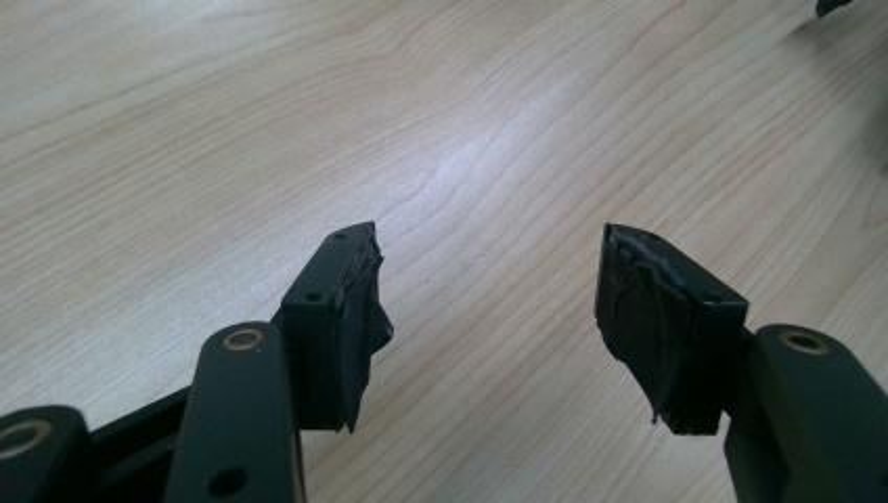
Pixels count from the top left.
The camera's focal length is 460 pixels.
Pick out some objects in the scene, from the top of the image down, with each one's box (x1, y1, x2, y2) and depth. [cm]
1. black object: [0, 222, 392, 503], 6.4 cm
2. black object: [595, 224, 888, 501], 6.5 cm

